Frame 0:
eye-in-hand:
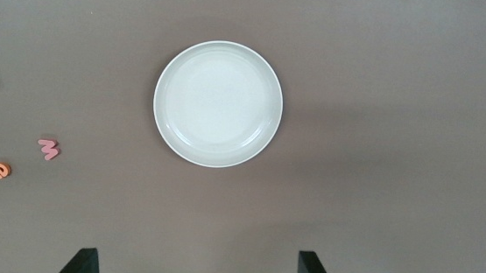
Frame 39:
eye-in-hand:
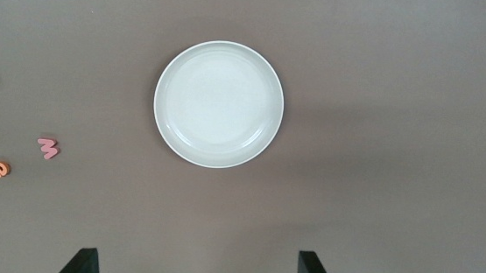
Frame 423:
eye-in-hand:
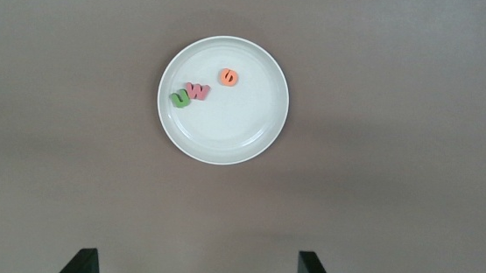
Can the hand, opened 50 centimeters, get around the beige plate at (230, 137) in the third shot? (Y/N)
Y
